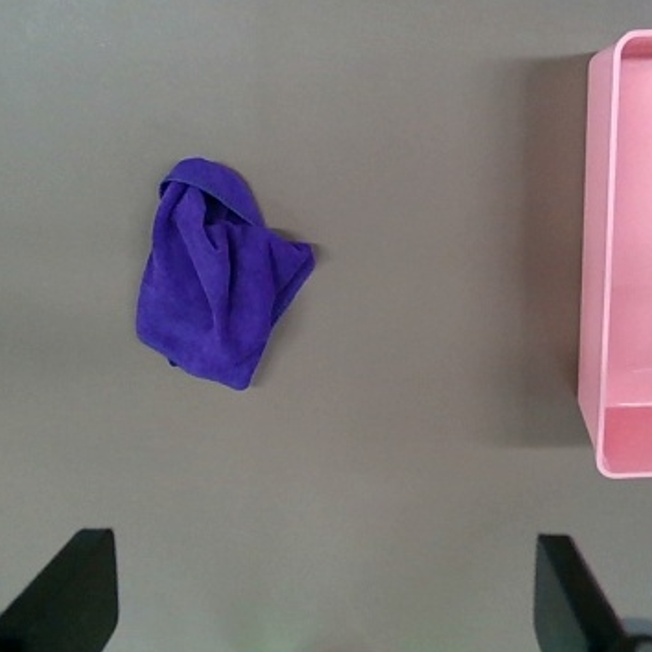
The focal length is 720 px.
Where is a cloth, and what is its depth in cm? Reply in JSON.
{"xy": [221, 277], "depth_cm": 55.2}
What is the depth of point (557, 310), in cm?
60.8
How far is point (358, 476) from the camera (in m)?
0.658
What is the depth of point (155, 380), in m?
0.636
